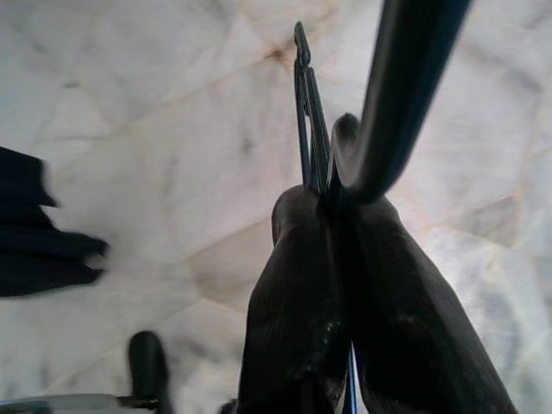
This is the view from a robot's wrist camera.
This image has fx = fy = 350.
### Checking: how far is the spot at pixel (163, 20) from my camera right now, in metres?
0.821 metres

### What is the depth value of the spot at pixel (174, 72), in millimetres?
795 millimetres

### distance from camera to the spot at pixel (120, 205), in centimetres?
73.6 centimetres

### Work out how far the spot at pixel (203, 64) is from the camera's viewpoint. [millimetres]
786 millimetres

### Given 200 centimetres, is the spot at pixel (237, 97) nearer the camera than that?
Yes

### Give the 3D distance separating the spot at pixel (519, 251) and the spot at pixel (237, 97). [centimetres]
62.9 centimetres

